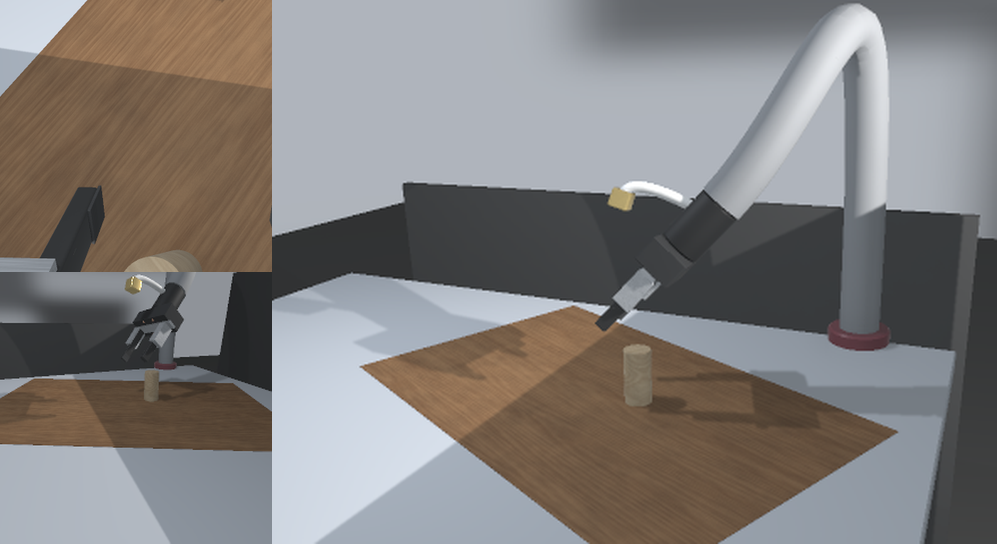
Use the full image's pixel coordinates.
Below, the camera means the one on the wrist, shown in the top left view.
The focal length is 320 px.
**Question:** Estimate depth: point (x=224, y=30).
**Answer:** 26.5 centimetres

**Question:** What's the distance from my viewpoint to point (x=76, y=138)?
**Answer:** 27.9 centimetres

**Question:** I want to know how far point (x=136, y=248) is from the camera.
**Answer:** 23.8 centimetres

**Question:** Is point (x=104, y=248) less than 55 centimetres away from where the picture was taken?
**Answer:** Yep

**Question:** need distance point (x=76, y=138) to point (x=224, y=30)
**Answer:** 15.5 centimetres

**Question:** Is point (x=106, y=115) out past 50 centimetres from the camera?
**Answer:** Nope

